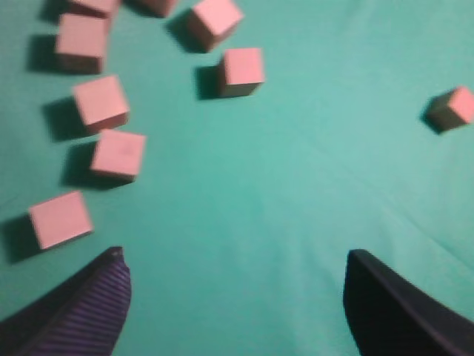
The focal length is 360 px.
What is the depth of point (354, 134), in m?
0.351
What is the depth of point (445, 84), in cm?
39.1
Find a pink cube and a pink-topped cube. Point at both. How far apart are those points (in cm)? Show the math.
Pink cube: pixel (60, 219), depth ≈ 24.2 cm
Pink-topped cube: pixel (81, 40), depth ≈ 26.1 cm
Offset in the image plane ≈ 12.5 cm
Depth offset = 26.1 − 24.2 = 1.9 cm
Straight-line distance = √(offset in the image plane² + depth offset²) = √(12.5² + 1.9²) = 12.6 cm
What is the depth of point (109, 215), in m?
0.277
